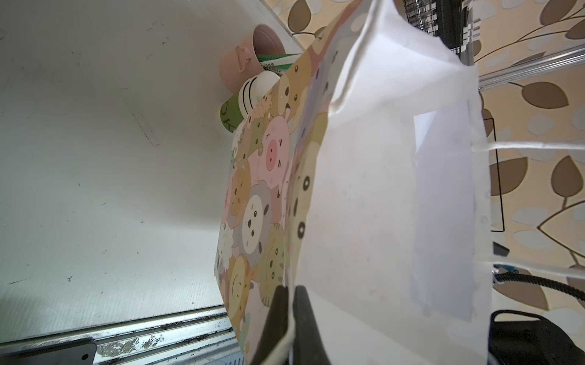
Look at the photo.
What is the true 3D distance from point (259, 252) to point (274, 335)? ~8.2 cm
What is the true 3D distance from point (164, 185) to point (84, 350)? ~22.5 cm
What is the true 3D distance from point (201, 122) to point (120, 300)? ~30.5 cm
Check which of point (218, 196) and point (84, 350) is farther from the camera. point (218, 196)
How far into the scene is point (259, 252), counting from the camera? ~14.5 cm
